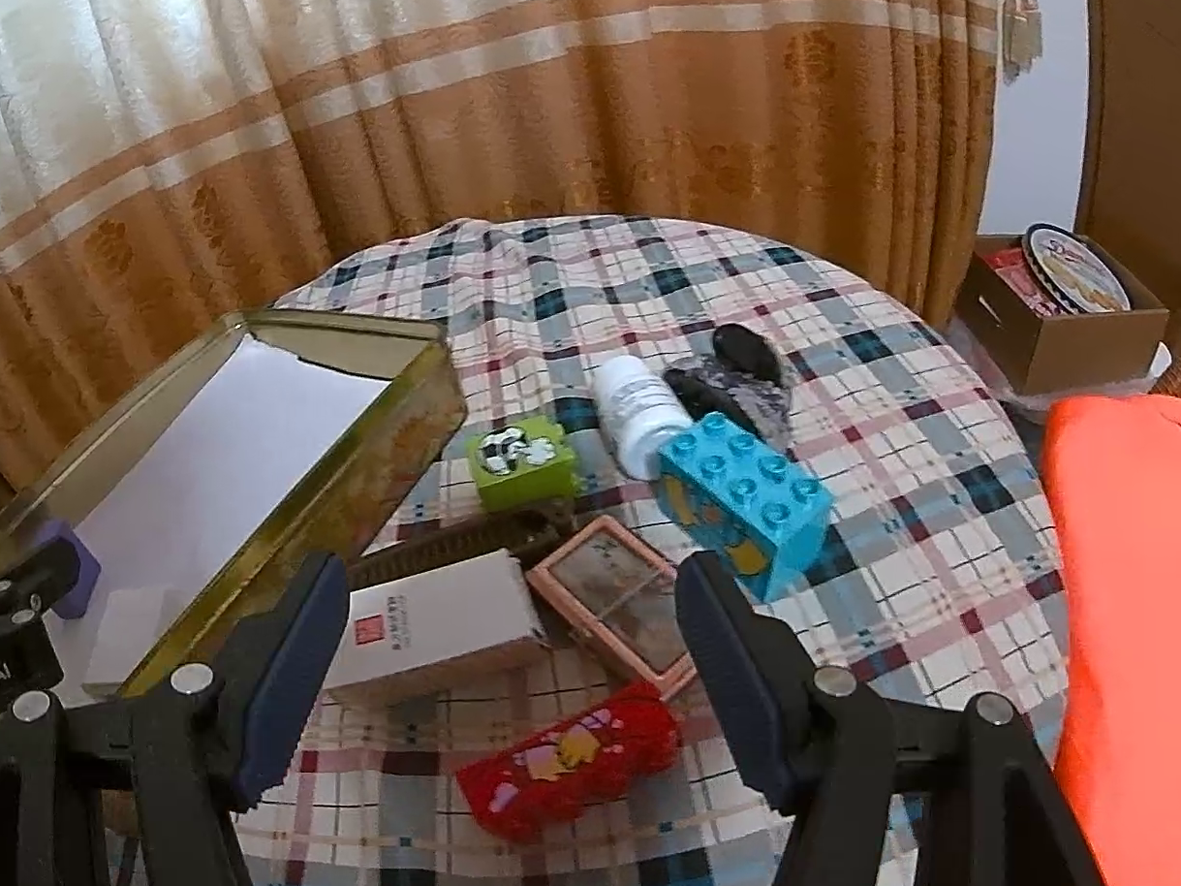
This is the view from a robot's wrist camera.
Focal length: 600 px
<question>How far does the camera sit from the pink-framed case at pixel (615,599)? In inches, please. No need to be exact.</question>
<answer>8</answer>
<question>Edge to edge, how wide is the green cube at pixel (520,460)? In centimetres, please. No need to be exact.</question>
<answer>4</answer>
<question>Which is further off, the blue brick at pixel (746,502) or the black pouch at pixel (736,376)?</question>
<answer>black pouch</answer>
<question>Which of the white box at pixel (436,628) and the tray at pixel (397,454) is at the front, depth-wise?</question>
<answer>white box</answer>
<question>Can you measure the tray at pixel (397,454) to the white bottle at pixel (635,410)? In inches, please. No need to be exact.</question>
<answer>4</answer>
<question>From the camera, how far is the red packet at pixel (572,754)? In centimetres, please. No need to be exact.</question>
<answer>14</answer>
